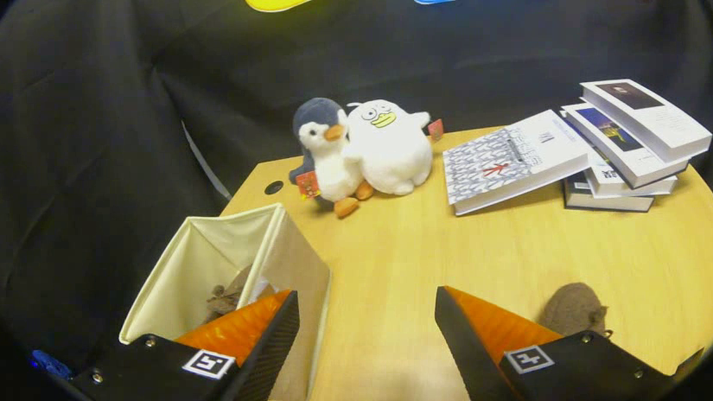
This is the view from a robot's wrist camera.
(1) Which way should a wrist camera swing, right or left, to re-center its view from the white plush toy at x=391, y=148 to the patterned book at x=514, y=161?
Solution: right
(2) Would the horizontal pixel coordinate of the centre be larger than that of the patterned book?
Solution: no
